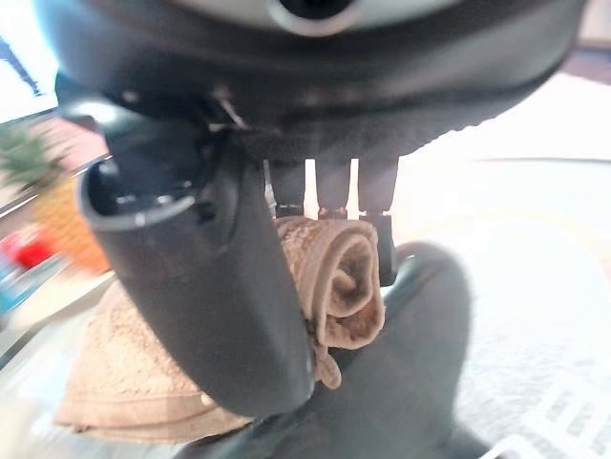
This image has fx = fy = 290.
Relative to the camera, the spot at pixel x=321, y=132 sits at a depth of 5.8 cm.
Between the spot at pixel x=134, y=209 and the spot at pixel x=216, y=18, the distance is 3.1 cm.
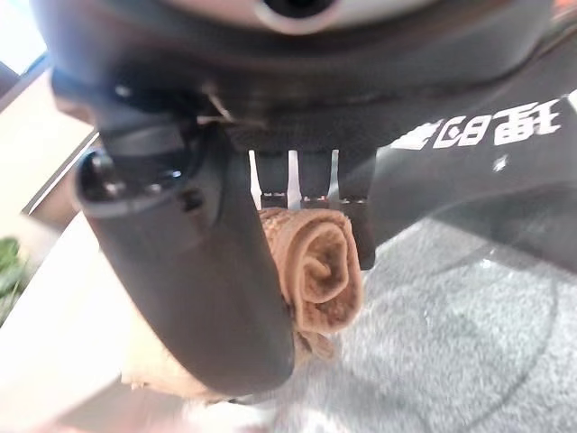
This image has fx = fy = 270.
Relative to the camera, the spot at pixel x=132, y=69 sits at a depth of 4.8 cm.
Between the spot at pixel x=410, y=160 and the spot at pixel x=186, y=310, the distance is 17.5 cm.
